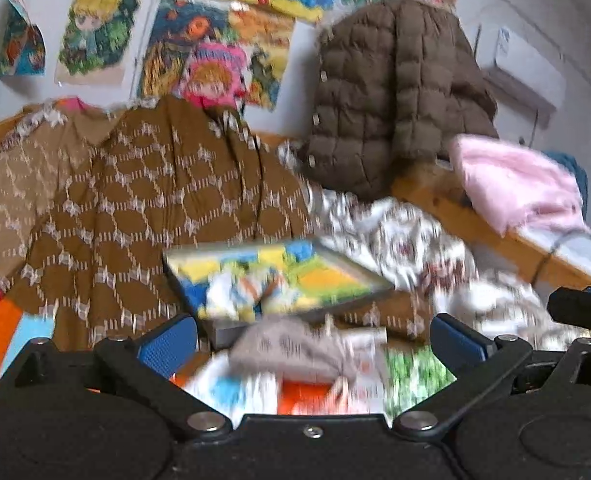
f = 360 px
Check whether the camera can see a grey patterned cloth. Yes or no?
yes
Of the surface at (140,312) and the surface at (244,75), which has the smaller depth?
the surface at (140,312)
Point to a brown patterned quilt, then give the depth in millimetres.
(154,206), 675 mm
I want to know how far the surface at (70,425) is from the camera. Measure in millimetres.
52 mm
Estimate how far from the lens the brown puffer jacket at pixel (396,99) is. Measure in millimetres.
946 mm
